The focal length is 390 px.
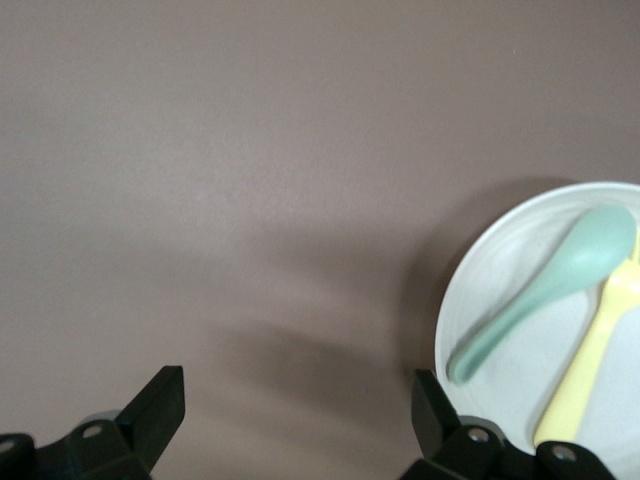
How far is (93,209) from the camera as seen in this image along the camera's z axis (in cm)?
25.9

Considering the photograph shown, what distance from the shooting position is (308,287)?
260 mm

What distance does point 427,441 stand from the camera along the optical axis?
126 mm

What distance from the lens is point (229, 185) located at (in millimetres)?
258

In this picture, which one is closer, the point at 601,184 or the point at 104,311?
the point at 601,184

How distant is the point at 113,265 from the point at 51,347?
0.234ft

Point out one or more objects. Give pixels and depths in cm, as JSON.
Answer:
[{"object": "fork", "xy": [590, 365], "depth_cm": 25.2}, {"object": "spoon", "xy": [545, 290], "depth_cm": 24.5}, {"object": "plate", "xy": [501, 300], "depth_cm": 25.8}]

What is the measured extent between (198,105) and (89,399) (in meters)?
0.213

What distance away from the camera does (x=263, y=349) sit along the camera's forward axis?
0.857 ft

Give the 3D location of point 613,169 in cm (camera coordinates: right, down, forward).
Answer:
(19.5, -5.0, 25.8)

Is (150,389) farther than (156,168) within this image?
No

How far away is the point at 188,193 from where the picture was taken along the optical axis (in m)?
0.258

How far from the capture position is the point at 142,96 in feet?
0.841

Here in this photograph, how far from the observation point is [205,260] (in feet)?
0.852

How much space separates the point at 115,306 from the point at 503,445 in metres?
0.247

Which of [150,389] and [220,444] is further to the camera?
[220,444]

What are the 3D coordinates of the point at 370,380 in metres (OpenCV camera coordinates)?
(0.032, 0.092, 0.262)

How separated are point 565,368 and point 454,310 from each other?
89 mm
